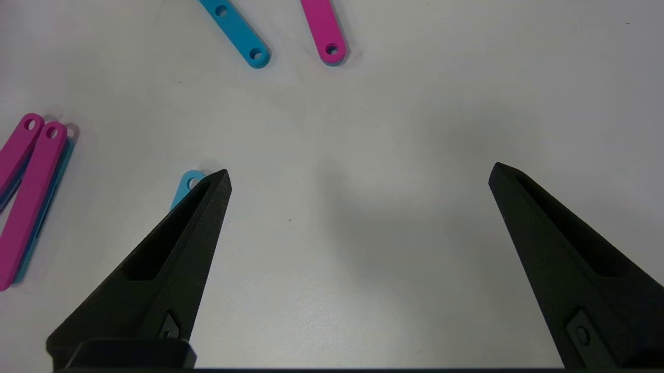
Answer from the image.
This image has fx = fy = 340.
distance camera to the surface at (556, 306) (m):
0.088
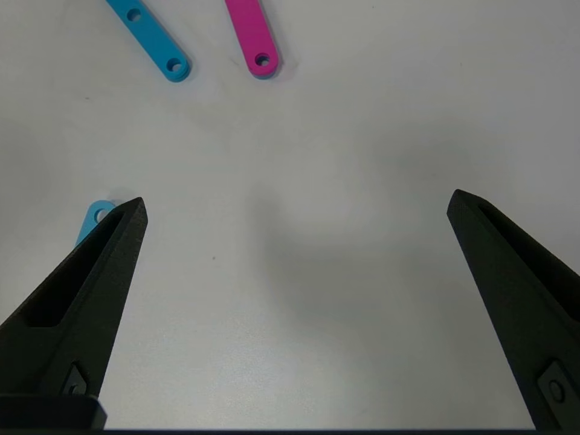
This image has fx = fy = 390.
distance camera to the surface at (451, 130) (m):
0.235
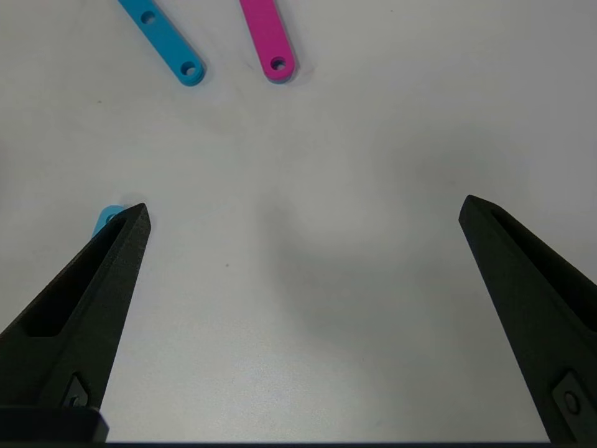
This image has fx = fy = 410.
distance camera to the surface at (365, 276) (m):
0.225
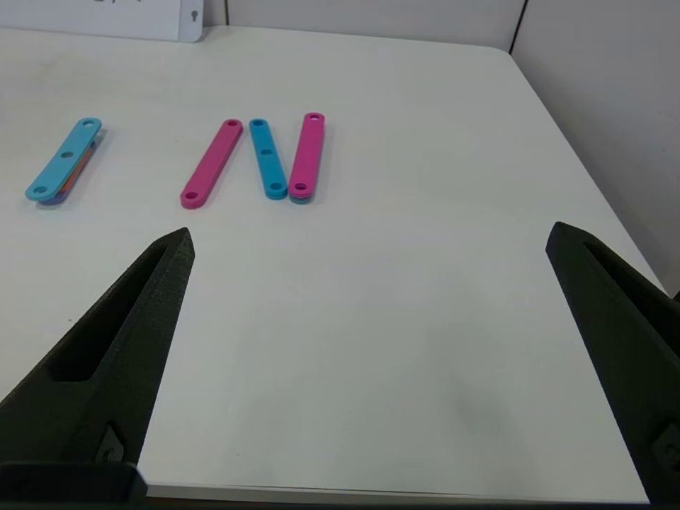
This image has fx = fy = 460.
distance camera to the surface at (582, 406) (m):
0.242
